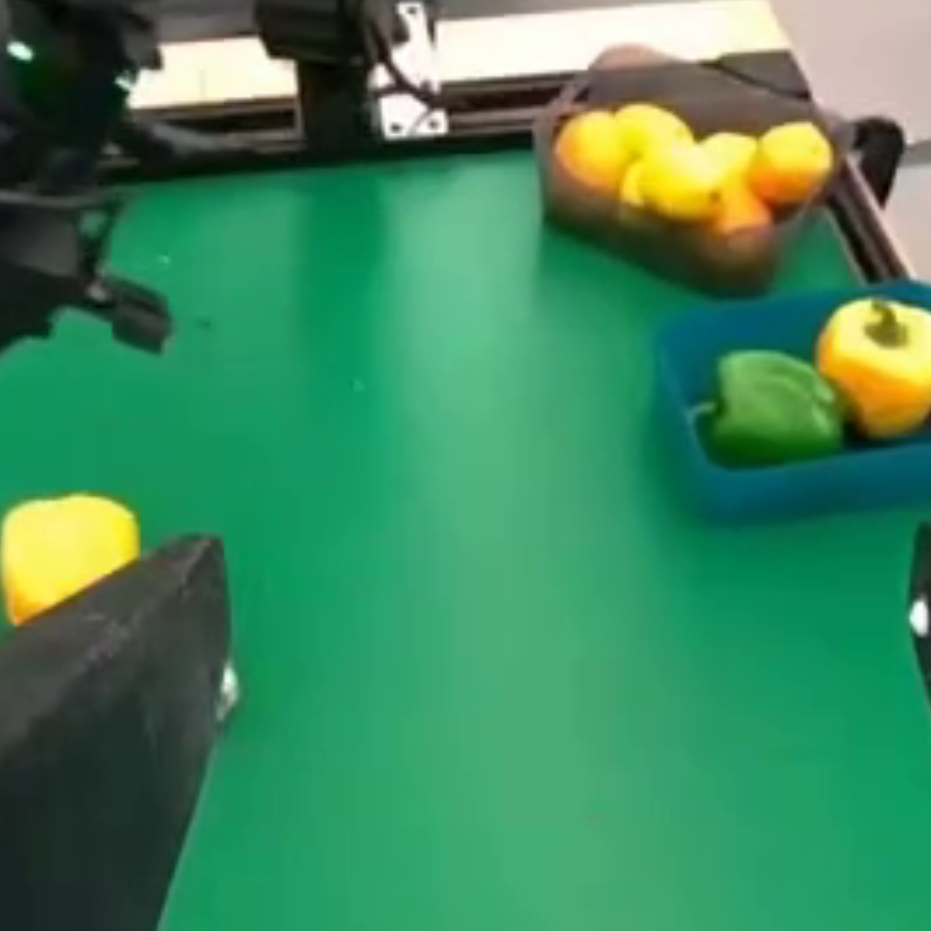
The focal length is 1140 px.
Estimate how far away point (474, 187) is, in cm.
88.7
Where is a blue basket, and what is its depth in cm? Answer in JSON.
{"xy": [904, 474], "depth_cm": 64.8}
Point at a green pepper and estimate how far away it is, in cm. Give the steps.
Position in the image: (771, 421)
Edge pixels: (701, 407), (841, 407)
Apparent size = 841 - 701 = 140 px
Real size ≈ 7.8 cm
Depth = focal length · real size / apparent size = 1140 · 7.8 / 140 = 63.5 cm
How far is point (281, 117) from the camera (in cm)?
93.8
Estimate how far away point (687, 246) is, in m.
0.78
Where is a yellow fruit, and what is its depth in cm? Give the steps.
Position in the image: (792, 162)
Edge pixels: (770, 204), (811, 122)
Apparent size = √((811 - 770)² + (204 - 122)²) = 92 px
Real size ≈ 6.2 cm
Depth = focal length · real size / apparent size = 1140 · 6.2 / 92 = 76.8 cm
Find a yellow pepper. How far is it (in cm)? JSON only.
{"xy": [880, 355], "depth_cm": 65.4}
